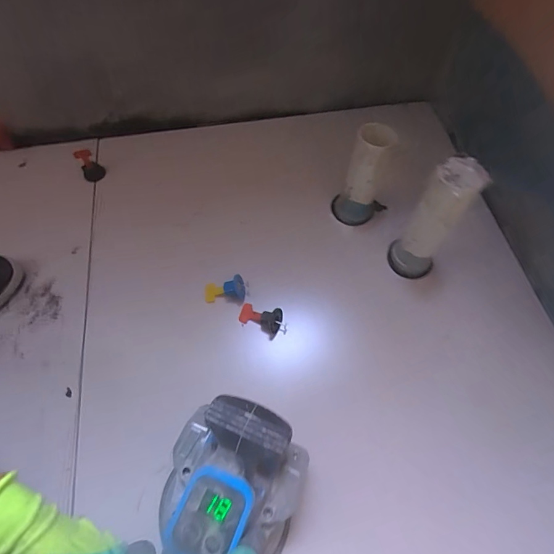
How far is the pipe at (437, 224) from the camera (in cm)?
45.1
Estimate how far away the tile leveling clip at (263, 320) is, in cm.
48.6
